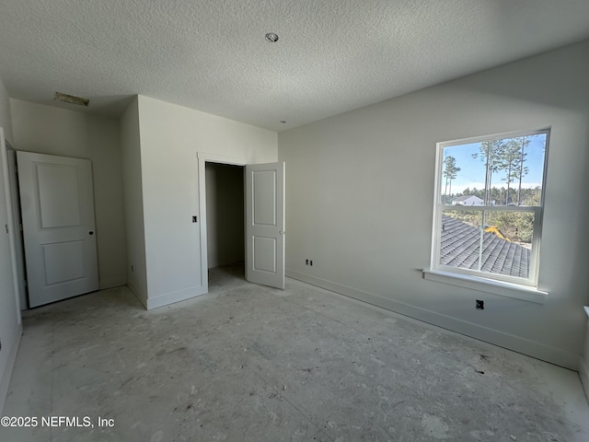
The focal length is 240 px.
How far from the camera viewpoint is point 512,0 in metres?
1.53

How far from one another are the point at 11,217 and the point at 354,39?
12.2ft

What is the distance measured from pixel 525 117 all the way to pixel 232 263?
5096 millimetres

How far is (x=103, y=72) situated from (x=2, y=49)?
654 millimetres

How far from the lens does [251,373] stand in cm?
198

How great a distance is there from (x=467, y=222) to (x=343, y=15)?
89.9 inches

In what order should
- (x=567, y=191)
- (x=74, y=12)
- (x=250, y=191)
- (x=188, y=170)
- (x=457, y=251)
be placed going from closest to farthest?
(x=74, y=12)
(x=567, y=191)
(x=457, y=251)
(x=188, y=170)
(x=250, y=191)

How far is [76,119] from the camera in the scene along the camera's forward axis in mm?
3424

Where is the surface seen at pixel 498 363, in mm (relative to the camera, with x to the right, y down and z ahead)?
(1782, 1243, 2113)

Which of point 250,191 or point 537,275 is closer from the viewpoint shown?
point 537,275

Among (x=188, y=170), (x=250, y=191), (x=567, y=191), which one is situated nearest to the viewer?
(x=567, y=191)

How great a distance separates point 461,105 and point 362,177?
1.30 m

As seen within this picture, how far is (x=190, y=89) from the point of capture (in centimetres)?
275

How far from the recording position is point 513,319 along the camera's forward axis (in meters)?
2.27

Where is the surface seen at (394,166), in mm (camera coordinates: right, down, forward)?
(1249, -685, 3025)

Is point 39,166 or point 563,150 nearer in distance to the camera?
point 563,150

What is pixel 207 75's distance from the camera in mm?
2453

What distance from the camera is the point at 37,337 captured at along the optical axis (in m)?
2.44

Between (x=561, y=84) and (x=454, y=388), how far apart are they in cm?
260

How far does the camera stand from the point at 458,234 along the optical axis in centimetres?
268

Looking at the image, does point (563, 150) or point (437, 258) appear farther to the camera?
point (437, 258)

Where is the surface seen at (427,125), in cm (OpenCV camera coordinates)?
(150, -108, 273)

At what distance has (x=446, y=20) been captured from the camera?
1711 millimetres
